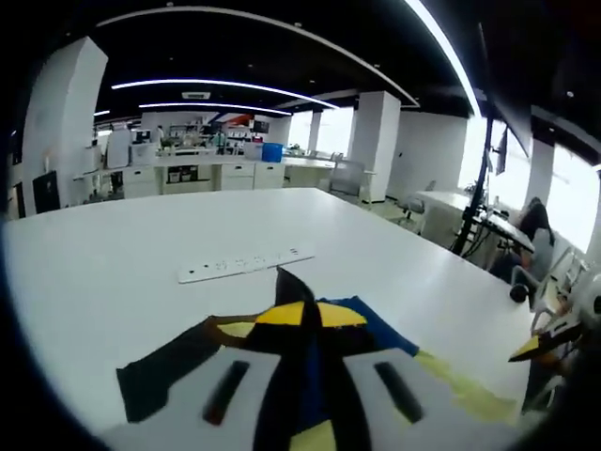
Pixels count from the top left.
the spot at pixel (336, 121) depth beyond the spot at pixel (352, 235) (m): 5.09
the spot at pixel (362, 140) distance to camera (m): 4.27
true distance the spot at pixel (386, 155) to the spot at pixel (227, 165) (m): 3.56
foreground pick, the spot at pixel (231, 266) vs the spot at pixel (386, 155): spot at pixel (231, 266)
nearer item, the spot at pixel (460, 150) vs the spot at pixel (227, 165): spot at pixel (227, 165)
